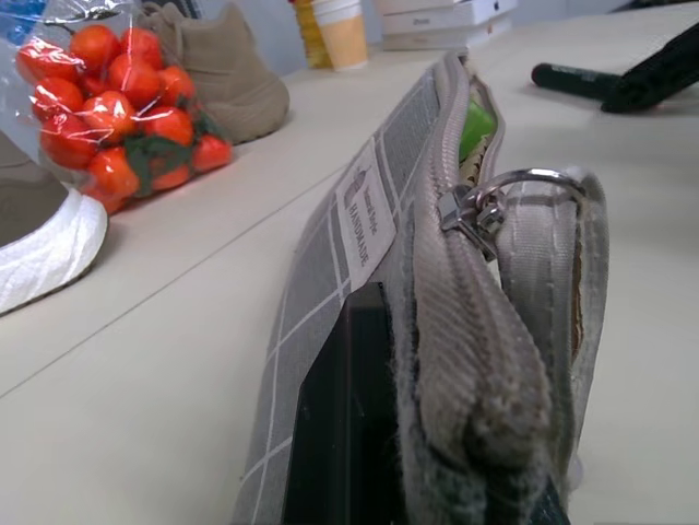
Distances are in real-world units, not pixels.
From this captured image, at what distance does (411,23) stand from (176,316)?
1.855ft

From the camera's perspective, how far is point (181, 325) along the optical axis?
21.8 centimetres

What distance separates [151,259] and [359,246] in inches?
8.51

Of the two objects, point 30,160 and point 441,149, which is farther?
point 30,160

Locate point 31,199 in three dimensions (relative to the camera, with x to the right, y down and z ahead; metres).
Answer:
(-0.207, -0.042, 0.278)

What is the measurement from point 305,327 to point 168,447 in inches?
2.90

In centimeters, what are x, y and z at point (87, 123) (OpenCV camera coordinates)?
(-20.2, -11.0, 33.1)

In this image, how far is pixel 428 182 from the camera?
0.266 feet

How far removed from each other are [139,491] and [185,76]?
352mm

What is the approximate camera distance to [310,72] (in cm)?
69.7

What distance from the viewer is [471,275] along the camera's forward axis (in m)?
0.063

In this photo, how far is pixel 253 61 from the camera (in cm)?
43.6

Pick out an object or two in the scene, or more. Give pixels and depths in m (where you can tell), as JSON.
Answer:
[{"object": "small white label", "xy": [366, 214], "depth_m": 0.129}, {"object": "pouch", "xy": [360, 275]}]

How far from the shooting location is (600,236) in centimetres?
6.6

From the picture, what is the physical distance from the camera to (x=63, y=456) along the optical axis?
0.166 meters

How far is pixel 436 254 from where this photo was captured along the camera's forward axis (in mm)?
67

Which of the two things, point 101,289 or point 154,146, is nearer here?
point 101,289

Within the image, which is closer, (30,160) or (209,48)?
(30,160)
